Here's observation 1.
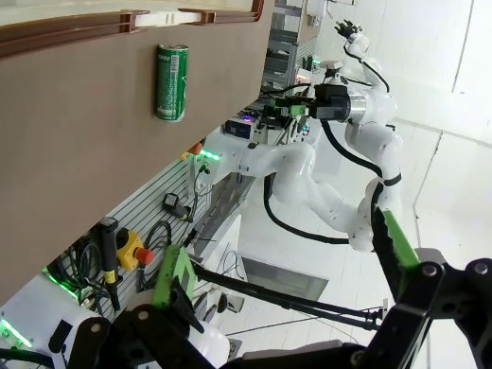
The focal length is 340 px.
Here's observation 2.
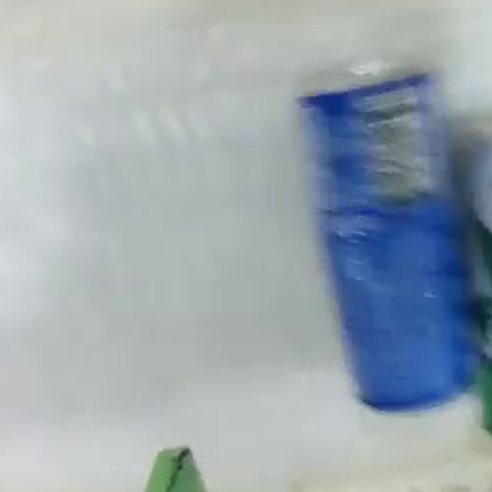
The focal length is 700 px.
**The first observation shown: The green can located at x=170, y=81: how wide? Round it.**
5 cm

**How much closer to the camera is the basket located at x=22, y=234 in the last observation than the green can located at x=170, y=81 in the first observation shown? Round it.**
29 cm

